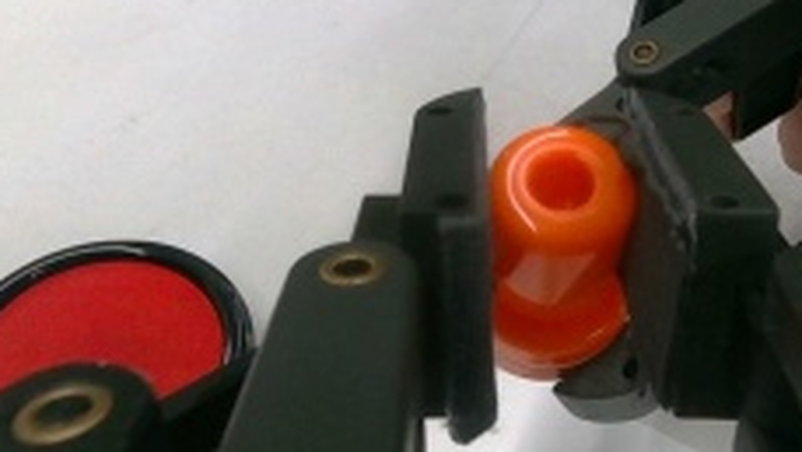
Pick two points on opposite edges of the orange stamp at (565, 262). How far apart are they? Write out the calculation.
Real span: about 3.4 cm
Edge pixels: (565, 127), (565, 373)
Apparent span = 373 - 127 = 246 px
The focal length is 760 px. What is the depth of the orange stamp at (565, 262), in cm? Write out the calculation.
Distance from the camera = focal length * real span / apparent span = 760 * 3.4 / 246 = 10.5 cm
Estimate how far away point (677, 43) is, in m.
0.131
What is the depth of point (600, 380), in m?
0.106
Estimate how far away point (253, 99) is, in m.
0.251
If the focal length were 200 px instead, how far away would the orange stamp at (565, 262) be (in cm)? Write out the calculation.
Distance from the camera = focal length * real span / apparent span = 200 * 3.4 / 246 = 2.8 cm
